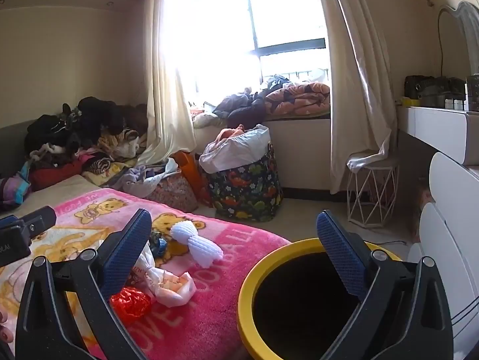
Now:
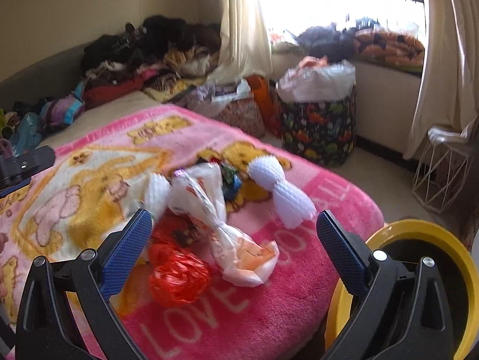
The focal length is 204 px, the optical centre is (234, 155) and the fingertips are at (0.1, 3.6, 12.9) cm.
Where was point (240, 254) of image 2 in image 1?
[164, 282]
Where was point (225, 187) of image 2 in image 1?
[154, 246]
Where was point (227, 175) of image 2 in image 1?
[153, 237]
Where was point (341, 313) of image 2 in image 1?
[242, 319]
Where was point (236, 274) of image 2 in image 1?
[162, 293]
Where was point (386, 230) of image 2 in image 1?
[272, 255]
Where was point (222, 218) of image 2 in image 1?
[151, 264]
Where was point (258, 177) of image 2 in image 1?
[177, 236]
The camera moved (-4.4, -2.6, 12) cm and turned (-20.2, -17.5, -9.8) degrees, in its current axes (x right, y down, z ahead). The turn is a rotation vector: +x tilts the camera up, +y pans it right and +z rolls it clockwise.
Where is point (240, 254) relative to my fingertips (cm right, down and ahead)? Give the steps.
In image 1: (164, 282)
Lens distortion: too large to triangulate
Estimated depth ≈ 18.2 cm
Right of the camera ≈ 0.5 cm
Down from the camera ≈ 9.7 cm
From the fingertips = (right, down, depth) - fingertips = (0.5, 9.7, 18.2) - (0.1, 3.6, 12.9) = (0.4, 6.1, 5.3) cm
Between the fingers? no
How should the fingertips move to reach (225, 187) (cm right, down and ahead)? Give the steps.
In image 1: (154, 246)
Lens distortion: too large to triangulate
Estimated depth ≈ 31.0 cm
Right of the camera = (x - centre x) · depth / focal length = (225 - 234) · 31.0 / 204 = -1.4 cm
Down from the camera = (y - centre y) · depth / focal length = (187 - 155) · 31.0 / 204 = 4.9 cm
From the fingertips = (right, down, depth) - fingertips = (-1.4, 4.9, 31.0) - (0.1, 3.6, 12.9) = (-1.5, 1.3, 18.1) cm
Between the fingers? no
